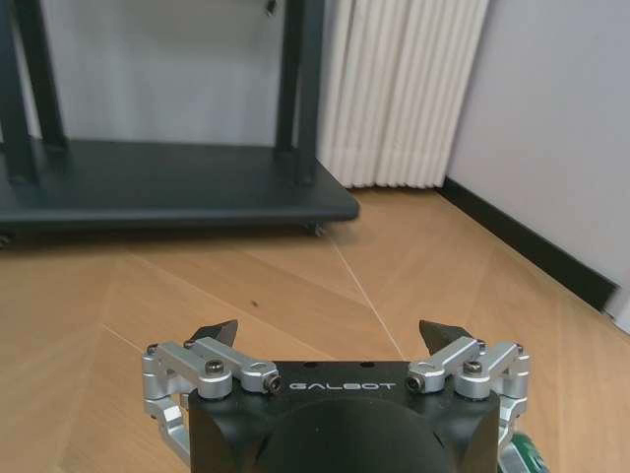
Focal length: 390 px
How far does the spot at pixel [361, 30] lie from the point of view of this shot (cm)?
85.9

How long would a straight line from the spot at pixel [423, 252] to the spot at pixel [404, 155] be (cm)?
33.1

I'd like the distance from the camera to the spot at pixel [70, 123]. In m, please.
0.935

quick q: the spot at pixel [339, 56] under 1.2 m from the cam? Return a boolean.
True

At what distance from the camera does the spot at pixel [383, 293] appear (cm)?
66.7

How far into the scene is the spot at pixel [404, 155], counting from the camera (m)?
1.029

